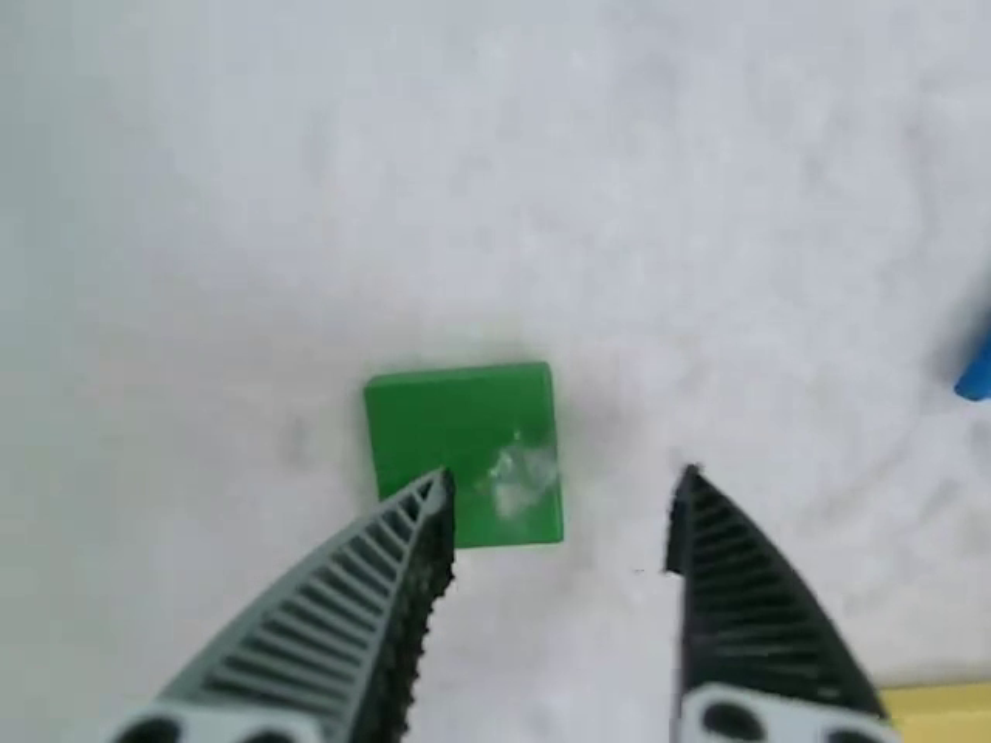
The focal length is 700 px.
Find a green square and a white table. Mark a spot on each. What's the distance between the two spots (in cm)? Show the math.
Green square: pixel (466, 449), depth ≈ 13.6 cm
White table: pixel (697, 186), depth ≈ 13.0 cm
Difference in the image plane ≈ 6.6 cm
Depth difference = 13.6 − 13.0 = 0.6 cm
Distance = √(difference in the image plane² + depth difference²) = √(6.6² + 0.6²) = 6.6 cm
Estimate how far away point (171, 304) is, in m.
0.138
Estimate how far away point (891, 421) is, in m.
0.138
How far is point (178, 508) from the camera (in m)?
0.148
